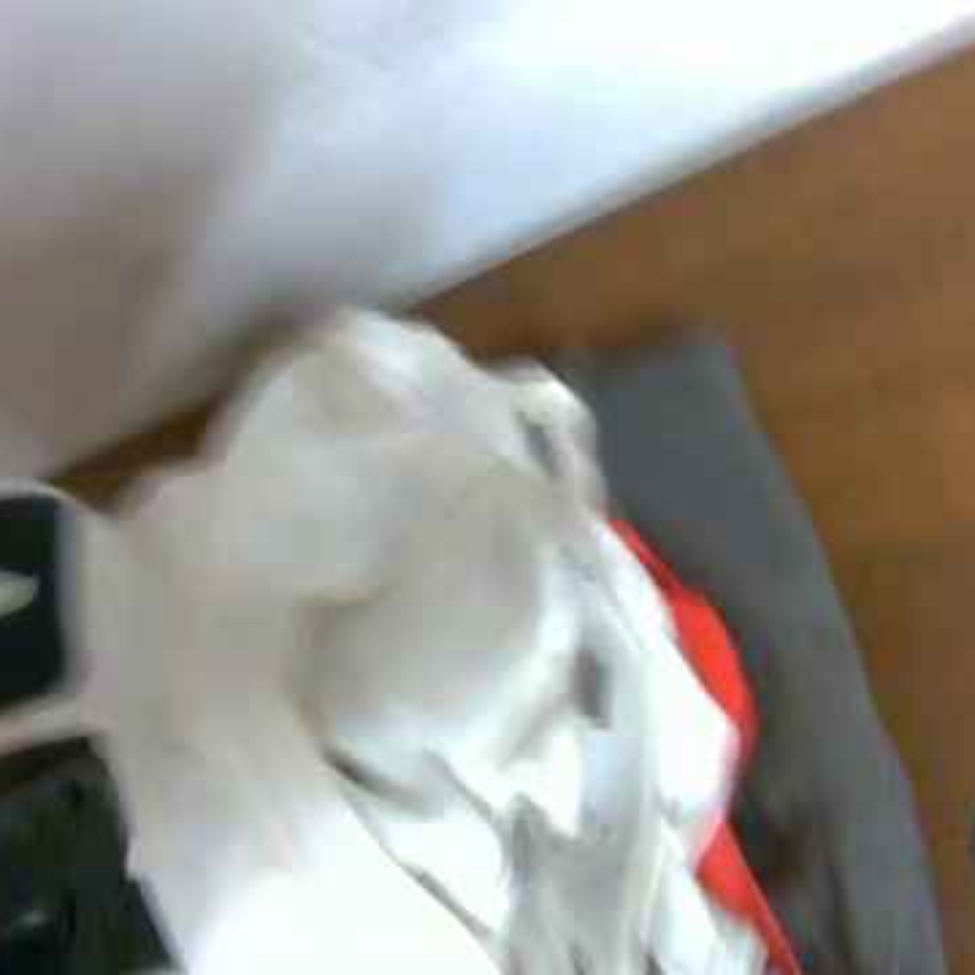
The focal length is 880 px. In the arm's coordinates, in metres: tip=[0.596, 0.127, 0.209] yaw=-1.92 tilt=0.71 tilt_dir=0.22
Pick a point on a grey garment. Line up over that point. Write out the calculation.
Grey garment: pixel (827, 824)
Spot straight below the gripper: (797, 685)
Offset right in the picture ~ 0.007 m
Offset up in the picture ~ -0.035 m
Picture right, in the arm's axes = (cos(yaw), sin(yaw)) = (cos(-1.92), sin(-1.92)) = (-0.342, -0.940)
Picture up, in the arm's axes = (-sin(yaw), cos(yaw)) = (0.940, -0.342)
Move = offset right * picture right + offset up * picture up = 0.007 * (-0.342, -0.940) + (-0.035) * (0.940, -0.342) = (-0.035, 0.005) m
New position = tip + move = (0.596, 0.127) + (-0.035, 0.005) = (0.561, 0.132) m
Distance to move = sqrt((-0.035)**2 + 0.005**2) = 0.035 m
Already lined up (within 0.02 m)? 0.035 >= 0.02, so no
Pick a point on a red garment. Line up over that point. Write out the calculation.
Red garment: pixel (724, 876)
Spot straight below the gripper: (797, 685)
Offset right in the picture ~ -0.014 m
Offset up in the picture ~ -0.043 m
Picture right, in the arm's axes = (cos(yaw), sin(yaw)) = (cos(-1.92), sin(-1.92)) = (-0.342, -0.940)
Picture up, in the arm's axes = (-sin(yaw), cos(yaw)) = (0.940, -0.342)
Move = offset right * picture right + offset up * picture up = -0.014 * (-0.342, -0.940) + (-0.043) * (0.940, -0.342) = (-0.036, 0.028) m
New position = tip + move = (0.596, 0.127) + (-0.036, 0.028) = (0.560, 0.155) m
Distance to move = sqrt((-0.036)**2 + 0.028**2) = 0.046 m
Already lined up (within 0.02 m)? 0.046 >= 0.02, so no
